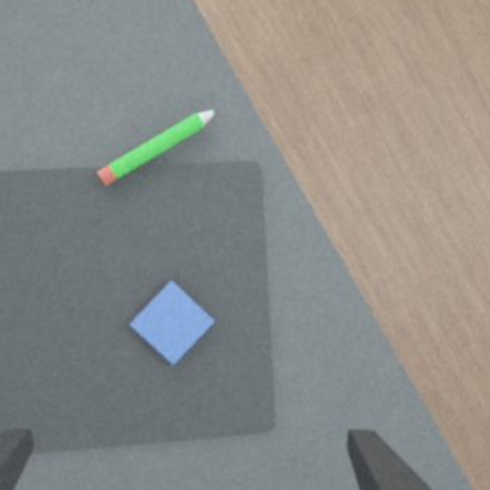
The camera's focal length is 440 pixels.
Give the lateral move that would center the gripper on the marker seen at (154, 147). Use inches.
That's 2.1 in left.
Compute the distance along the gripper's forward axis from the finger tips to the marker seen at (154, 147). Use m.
Roughly 0.314 m ahead of the tips.
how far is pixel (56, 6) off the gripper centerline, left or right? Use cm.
14.5 cm left.
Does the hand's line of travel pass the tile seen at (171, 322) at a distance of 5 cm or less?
No
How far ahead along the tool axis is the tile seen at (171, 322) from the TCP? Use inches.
About 10.6 in, forward only.
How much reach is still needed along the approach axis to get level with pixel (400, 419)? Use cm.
Close to 26.9 cm.
